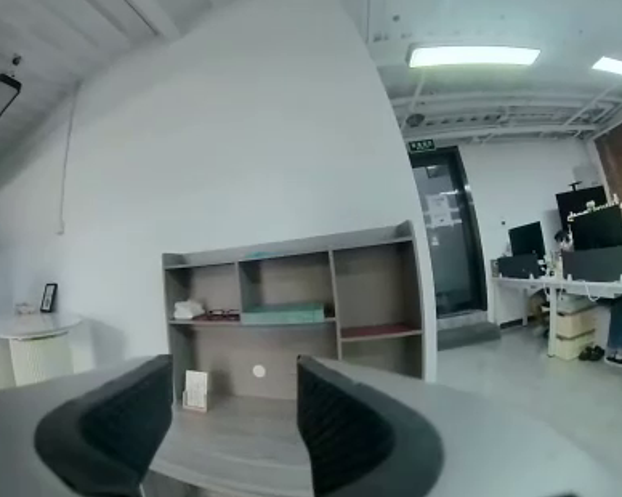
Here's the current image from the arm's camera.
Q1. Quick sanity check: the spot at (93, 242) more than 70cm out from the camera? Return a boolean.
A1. True

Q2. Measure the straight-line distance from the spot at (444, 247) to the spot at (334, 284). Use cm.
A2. About 293.0cm.

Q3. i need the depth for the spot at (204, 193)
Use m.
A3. About 0.931m.

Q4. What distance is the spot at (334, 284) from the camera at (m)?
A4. About 0.745m.

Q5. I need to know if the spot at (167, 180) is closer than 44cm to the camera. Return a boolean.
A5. False

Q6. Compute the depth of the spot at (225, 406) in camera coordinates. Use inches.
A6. About 30.2in.

